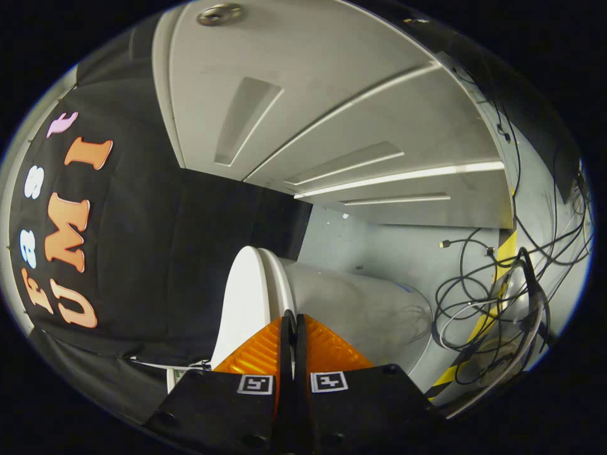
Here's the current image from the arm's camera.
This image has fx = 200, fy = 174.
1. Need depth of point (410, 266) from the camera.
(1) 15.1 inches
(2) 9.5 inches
1
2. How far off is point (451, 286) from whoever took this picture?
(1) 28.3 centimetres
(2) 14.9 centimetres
1
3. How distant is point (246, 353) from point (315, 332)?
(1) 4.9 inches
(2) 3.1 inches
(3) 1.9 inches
3
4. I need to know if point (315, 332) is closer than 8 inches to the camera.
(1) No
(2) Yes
2
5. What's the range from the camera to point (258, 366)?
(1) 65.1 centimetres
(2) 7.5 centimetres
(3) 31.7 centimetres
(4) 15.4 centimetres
2
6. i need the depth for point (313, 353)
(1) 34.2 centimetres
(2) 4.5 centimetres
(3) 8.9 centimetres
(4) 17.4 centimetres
3
